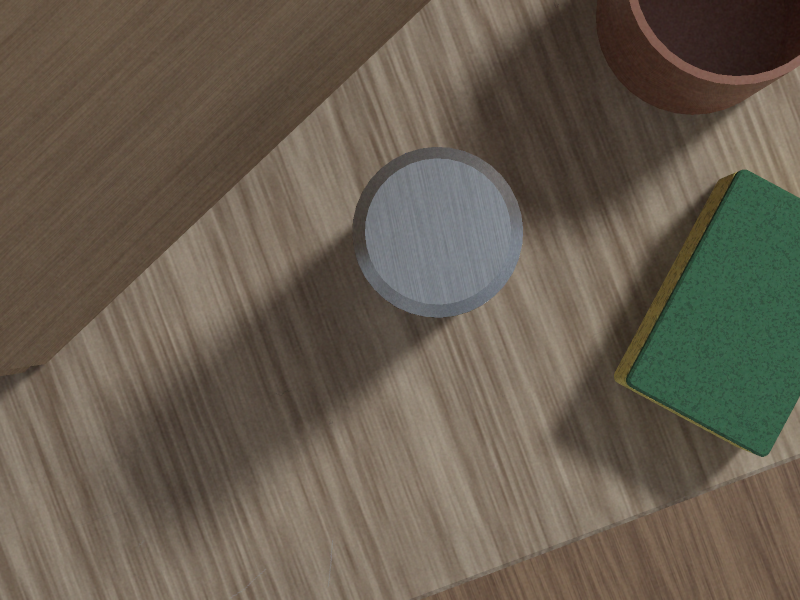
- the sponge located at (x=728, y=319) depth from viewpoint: 565 millimetres
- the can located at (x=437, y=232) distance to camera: 470 millimetres
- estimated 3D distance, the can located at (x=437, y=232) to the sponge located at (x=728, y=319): 148 millimetres
